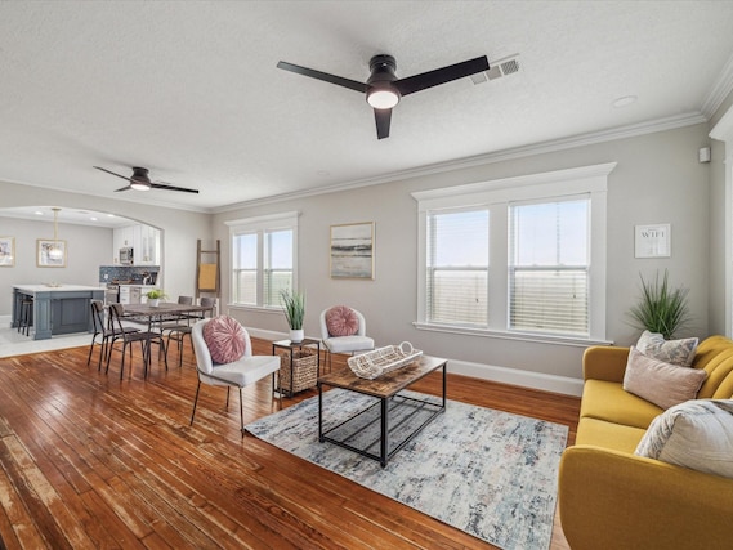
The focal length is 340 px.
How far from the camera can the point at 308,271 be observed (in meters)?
5.71

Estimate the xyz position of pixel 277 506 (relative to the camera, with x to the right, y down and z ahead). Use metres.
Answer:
(-0.48, 1.27, 1.90)

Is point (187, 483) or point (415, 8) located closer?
point (415, 8)

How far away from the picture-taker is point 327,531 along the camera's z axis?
67.8 inches

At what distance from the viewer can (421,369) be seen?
281 centimetres

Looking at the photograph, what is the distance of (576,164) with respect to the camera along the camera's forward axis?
3393 mm

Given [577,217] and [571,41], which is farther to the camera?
[577,217]

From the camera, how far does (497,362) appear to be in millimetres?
3863

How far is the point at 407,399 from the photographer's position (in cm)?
336

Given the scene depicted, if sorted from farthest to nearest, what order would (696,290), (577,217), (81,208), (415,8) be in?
(81,208), (577,217), (696,290), (415,8)

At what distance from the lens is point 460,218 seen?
4166 mm

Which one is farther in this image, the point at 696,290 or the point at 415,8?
the point at 696,290

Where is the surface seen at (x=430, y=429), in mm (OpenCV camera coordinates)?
(529, 1253, 2750)

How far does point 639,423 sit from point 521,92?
2.36m

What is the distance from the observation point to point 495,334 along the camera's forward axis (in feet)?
12.7

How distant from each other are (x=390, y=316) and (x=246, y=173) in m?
2.79

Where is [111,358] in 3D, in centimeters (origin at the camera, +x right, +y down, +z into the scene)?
(-365, 120, 509)

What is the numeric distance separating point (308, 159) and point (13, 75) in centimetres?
242

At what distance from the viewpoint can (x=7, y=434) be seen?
2.76 meters

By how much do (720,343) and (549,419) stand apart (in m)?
1.32

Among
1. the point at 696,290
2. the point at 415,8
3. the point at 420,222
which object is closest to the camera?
the point at 415,8

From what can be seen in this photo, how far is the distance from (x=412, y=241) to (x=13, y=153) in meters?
4.76

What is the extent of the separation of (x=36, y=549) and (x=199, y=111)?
117 inches
